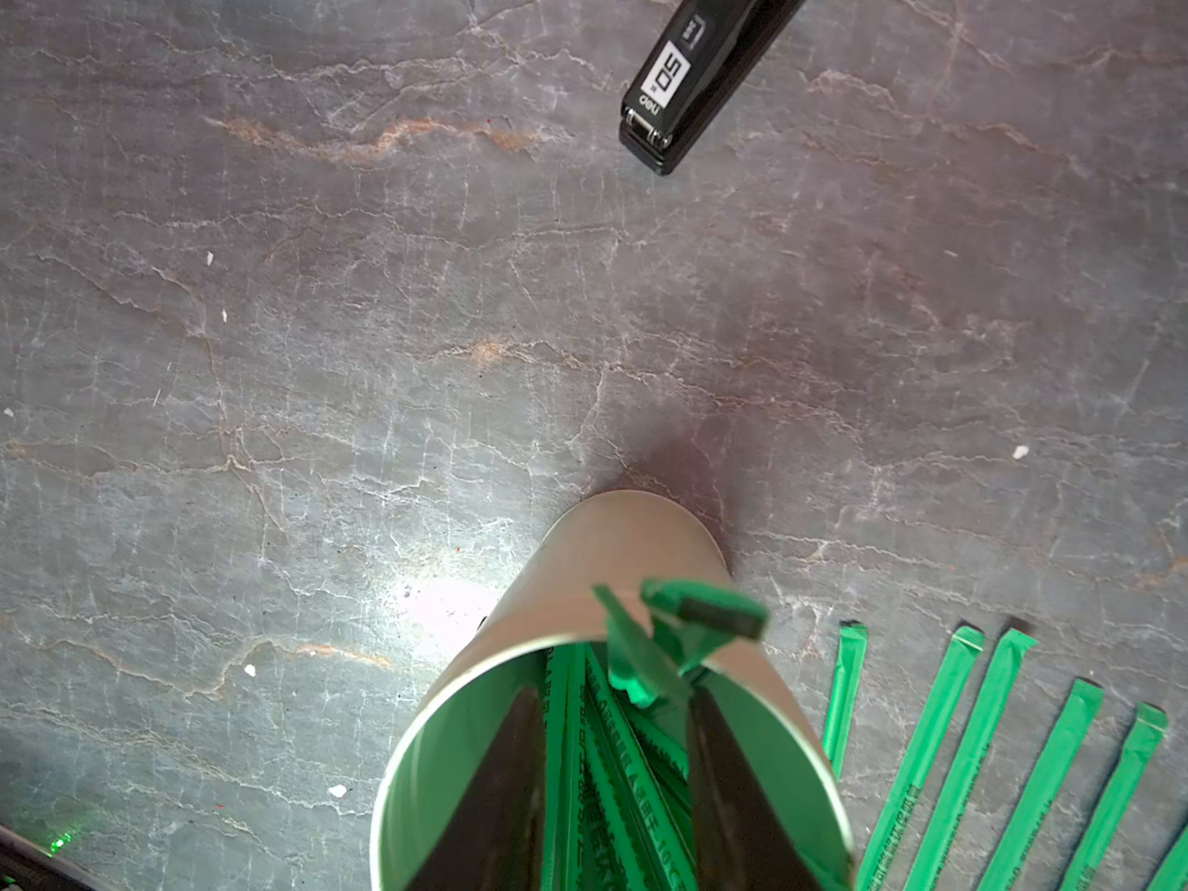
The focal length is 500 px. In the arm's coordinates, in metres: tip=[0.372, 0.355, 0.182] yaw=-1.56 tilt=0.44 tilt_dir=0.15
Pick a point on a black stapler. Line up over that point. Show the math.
Black stapler: at (684, 83)
Where the gripper would land: (643, 533)
Error right in the picture ≈ 0.017 m
Error up in the picture ≈ 0.188 m
Picture right, in the arm's axes = (cos(yaw), sin(yaw)) = (cos(-1.56), sin(-1.56)) = (0.011, -1.000)
Picture up, in the arm's axes = (-sin(yaw), cos(yaw)) = (1.000, 0.011)
Move = error right * picture right + error up * picture up = 0.017 * (0.011, -1.000) + 0.188 * (1.000, 0.011) = (0.188, -0.015) m
New position = tip + move = (0.372, 0.355) + (0.188, -0.015) = (0.560, 0.340) m
Distance to move = sqrt(0.188^2 + (-0.015)^2) = 0.189 m
Lined up before the move (within 0.02 m)? 0.189 >= 0.02, so no
